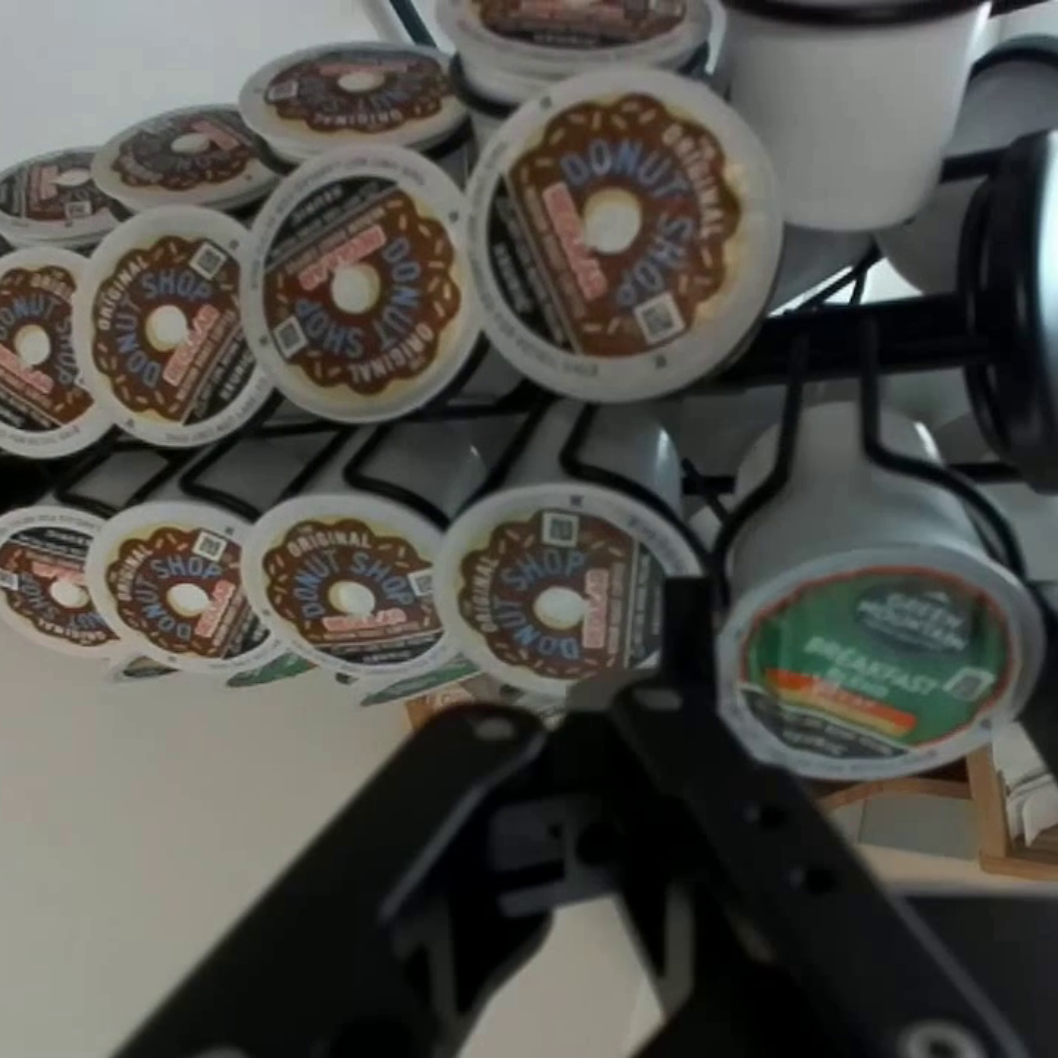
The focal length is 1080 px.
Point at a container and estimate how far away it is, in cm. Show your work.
Location: (623, 166)
Opposite edges: (592, 74), (658, 394)
Span in pixels = sqrt((658 - 592)^2 + (394 - 74)^2) = 327 px
Real span ≈ 5.1 cm
Depth = focal length * real span / span in pixels = 1080 * 5.1 / 327 = 16.8 cm
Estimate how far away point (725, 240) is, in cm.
15.9
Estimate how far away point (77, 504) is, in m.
0.271
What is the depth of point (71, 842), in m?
0.378
